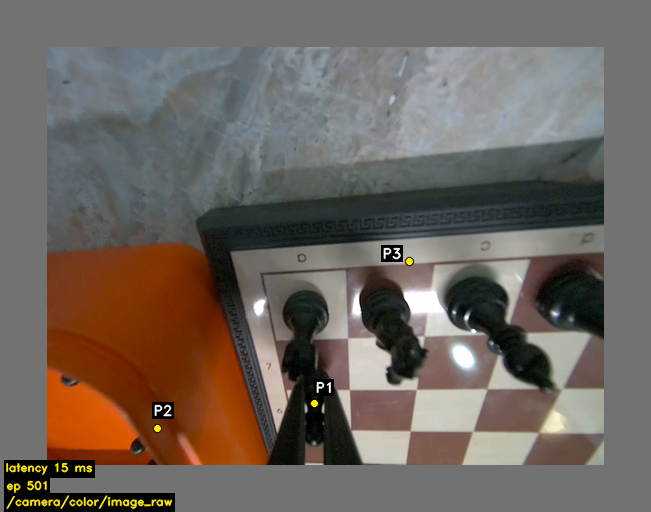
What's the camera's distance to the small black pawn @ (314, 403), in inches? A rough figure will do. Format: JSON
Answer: {"value_in": 3}
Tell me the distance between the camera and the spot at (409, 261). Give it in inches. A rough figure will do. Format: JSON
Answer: {"value_in": 3}
